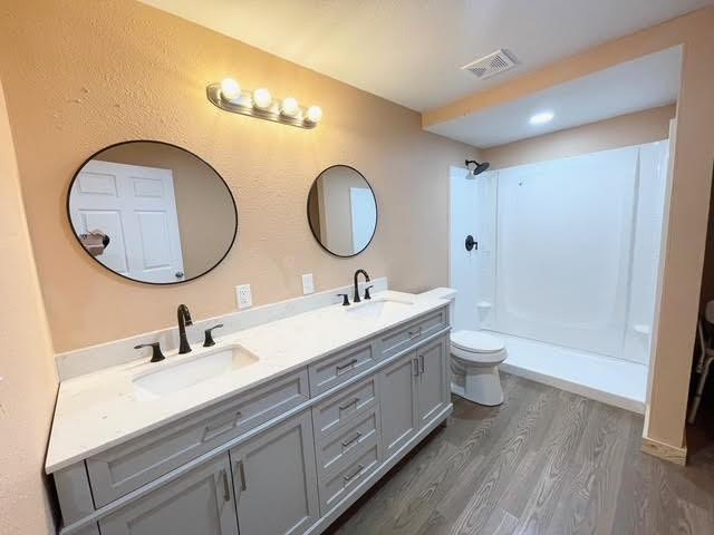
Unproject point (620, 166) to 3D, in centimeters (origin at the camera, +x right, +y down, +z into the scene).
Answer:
(218, -83, 252)

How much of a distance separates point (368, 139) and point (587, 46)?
130cm

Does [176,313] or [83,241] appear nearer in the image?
[83,241]

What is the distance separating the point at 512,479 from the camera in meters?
1.61

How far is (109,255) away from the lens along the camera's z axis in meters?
1.22

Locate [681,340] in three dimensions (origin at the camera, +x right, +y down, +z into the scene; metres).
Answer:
(1.69, 0.38, 1.59)

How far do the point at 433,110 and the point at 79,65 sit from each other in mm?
2158

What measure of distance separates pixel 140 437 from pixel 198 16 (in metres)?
1.65

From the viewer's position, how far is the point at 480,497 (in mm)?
1521

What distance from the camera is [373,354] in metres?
1.48

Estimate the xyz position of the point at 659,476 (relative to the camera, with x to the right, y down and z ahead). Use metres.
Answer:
(1.57, 1.08, 1.58)

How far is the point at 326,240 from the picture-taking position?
1935mm

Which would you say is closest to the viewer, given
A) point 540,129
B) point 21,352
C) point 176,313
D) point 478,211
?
point 21,352

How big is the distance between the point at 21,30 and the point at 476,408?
298 cm

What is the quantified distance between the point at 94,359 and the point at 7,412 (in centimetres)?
70

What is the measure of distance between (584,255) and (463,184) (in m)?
1.27

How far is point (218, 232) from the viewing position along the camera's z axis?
1.49 m

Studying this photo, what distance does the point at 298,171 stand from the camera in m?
1.78

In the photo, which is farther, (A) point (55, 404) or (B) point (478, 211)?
(B) point (478, 211)

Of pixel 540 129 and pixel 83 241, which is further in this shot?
pixel 540 129

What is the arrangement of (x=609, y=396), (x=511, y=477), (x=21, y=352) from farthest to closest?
(x=609, y=396) > (x=511, y=477) > (x=21, y=352)

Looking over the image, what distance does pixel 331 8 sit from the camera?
131 centimetres

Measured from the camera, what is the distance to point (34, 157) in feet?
3.51
